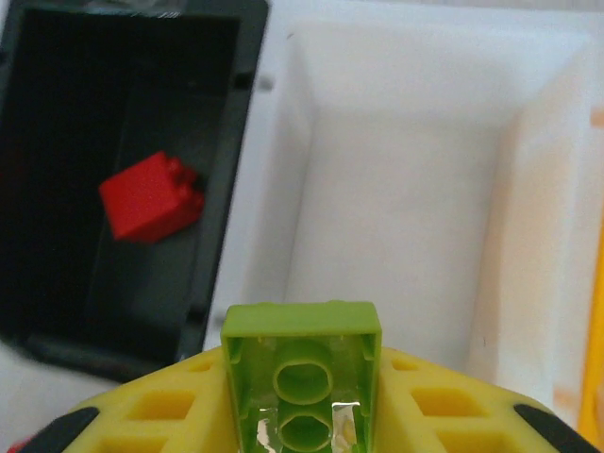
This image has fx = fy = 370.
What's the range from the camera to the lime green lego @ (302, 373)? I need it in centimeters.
Around 7.7 centimeters.

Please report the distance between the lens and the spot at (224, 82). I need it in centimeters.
Maybe 20.1 centimeters.

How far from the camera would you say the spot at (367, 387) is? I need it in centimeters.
7.5 centimeters.

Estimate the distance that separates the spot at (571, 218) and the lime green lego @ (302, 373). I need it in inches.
Looks like 4.0 inches.

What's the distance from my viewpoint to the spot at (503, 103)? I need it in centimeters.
About 16.9 centimeters from the camera.

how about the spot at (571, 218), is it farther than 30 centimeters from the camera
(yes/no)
no

